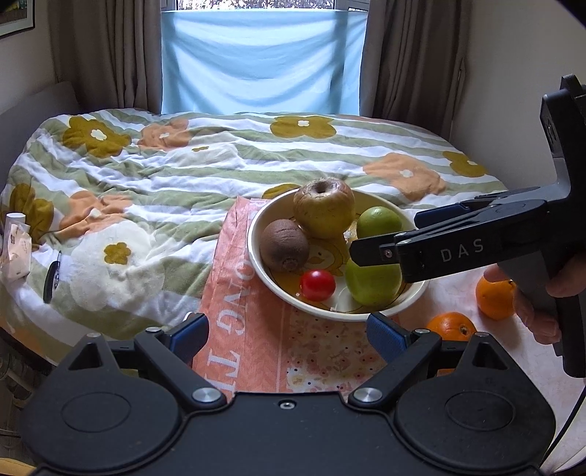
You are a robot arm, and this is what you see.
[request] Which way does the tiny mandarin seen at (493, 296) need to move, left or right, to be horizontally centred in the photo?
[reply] left
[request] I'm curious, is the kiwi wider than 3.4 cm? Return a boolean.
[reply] true
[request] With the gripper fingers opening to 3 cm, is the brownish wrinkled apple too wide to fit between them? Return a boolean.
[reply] true
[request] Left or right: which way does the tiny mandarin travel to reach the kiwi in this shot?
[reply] left
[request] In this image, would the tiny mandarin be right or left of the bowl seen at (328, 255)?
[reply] right
